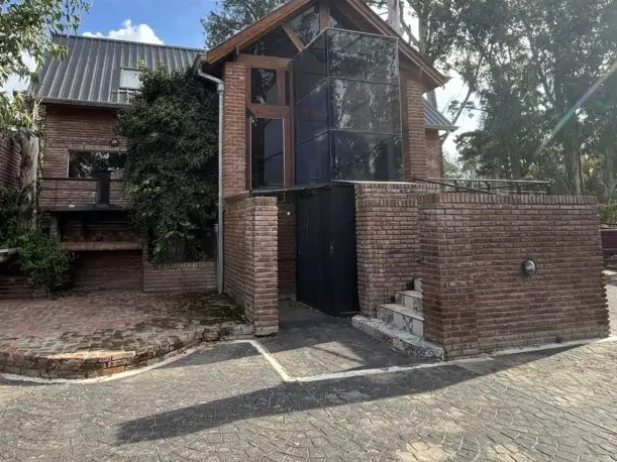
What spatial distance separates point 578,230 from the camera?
627 centimetres

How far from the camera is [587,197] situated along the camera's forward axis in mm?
6357

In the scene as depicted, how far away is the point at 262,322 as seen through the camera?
6293mm

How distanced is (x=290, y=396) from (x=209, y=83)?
22.8 feet

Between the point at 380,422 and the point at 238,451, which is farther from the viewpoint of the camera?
the point at 380,422

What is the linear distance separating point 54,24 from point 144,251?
4.61 metres

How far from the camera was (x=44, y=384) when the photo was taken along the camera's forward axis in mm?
4294

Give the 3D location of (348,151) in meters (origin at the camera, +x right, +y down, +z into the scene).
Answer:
(0.73, -1.57, 8.22)

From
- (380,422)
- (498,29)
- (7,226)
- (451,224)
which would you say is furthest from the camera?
(498,29)

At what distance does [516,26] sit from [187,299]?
18.0 meters

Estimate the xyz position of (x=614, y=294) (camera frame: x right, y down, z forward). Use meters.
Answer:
(6.48, 1.22, 10.46)

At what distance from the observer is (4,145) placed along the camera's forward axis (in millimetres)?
7830

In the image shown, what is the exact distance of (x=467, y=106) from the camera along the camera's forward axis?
68.3ft

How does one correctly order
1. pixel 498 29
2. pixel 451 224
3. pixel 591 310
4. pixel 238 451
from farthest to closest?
1. pixel 498 29
2. pixel 591 310
3. pixel 451 224
4. pixel 238 451

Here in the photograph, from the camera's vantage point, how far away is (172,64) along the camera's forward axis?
13.3 meters

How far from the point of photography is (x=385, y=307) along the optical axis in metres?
6.82

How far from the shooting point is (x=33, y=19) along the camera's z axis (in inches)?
207

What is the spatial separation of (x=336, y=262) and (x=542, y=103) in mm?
16936

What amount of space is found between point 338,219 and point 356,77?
3215 millimetres

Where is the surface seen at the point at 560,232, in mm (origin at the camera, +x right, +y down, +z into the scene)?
(3254, -51, 6154)

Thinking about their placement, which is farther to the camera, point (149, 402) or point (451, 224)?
point (451, 224)

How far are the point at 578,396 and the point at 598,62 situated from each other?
1892 cm

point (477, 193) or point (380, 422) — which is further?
point (477, 193)
